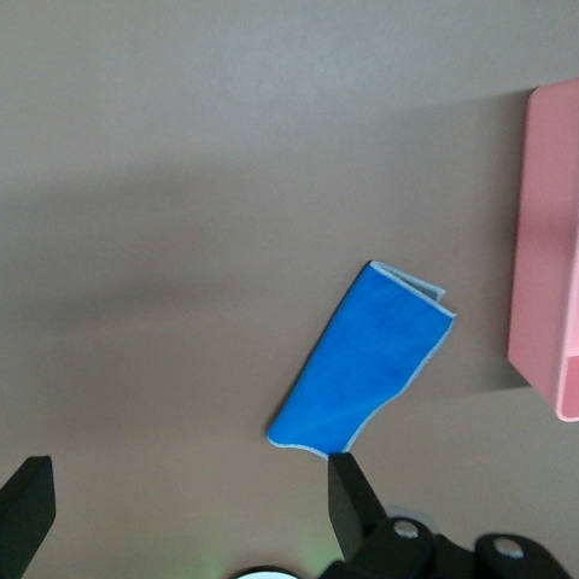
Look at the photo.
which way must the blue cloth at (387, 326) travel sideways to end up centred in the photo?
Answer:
Left.
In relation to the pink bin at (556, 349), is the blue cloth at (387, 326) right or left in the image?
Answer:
Left.
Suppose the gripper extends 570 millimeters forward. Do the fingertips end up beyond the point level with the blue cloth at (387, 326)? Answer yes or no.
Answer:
Yes.
